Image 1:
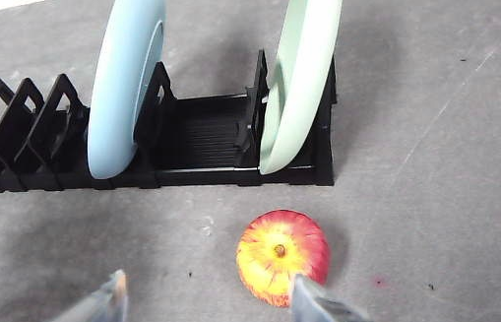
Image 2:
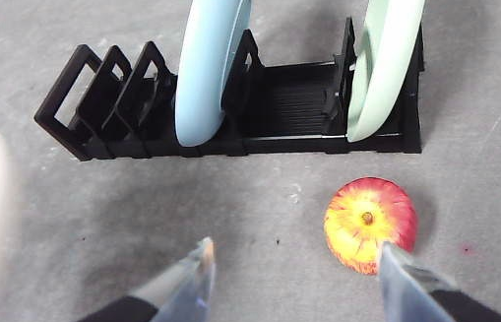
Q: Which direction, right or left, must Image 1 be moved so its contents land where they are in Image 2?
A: right
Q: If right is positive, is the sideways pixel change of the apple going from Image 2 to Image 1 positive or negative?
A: negative
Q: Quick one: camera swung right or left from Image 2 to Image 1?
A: right
